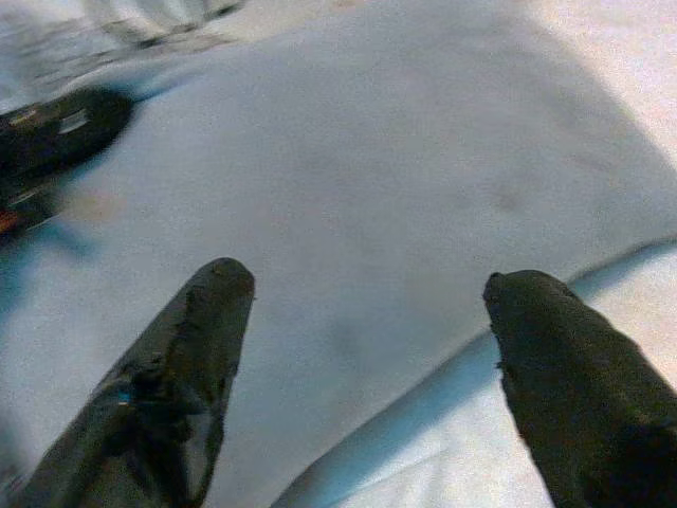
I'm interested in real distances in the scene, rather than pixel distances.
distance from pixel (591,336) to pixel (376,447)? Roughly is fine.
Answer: The distance is about 204 mm.
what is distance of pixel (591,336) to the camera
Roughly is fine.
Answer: The camera is 72 mm from pixel (591,336).
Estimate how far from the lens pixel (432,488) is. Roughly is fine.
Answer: Roughly 228 mm from the viewpoint.
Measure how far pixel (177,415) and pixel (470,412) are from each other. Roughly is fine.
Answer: They're about 216 mm apart.
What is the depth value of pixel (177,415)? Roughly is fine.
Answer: It's about 63 mm away.
